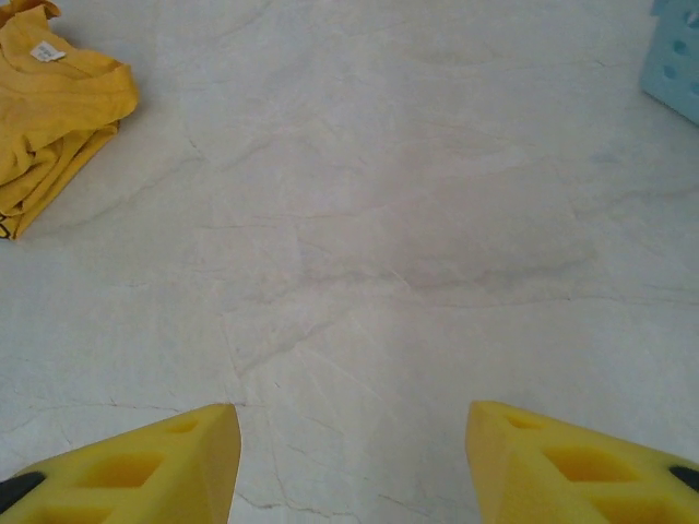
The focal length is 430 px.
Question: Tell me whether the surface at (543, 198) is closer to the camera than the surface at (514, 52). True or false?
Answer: True.

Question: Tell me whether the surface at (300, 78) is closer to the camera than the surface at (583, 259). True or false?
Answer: False.

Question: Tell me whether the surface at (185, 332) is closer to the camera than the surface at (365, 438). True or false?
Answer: False.

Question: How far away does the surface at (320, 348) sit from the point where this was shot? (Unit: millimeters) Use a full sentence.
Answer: The surface at (320, 348) lies at roughly 238 mm from the camera.

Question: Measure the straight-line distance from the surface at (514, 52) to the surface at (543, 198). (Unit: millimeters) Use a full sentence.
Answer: The surface at (514, 52) and the surface at (543, 198) sit about 100 mm from each other.

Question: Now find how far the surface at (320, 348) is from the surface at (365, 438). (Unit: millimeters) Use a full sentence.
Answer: The direct distance between the surface at (365, 438) and the surface at (320, 348) works out to 53 mm.

